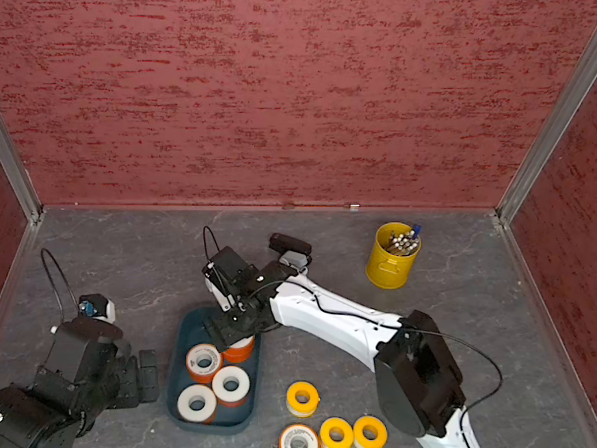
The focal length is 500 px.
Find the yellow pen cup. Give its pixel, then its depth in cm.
(396, 244), 94.3 cm
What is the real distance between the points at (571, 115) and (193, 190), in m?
0.842
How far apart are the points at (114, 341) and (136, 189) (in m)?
0.752
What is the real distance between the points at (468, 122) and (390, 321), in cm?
67.6
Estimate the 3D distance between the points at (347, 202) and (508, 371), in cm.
53.0
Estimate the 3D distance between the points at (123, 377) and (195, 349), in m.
0.334
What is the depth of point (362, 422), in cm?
87.7
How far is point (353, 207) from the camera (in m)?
1.258
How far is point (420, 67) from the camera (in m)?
0.975
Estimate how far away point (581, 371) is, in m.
1.004
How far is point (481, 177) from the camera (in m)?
1.200
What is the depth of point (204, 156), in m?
1.148
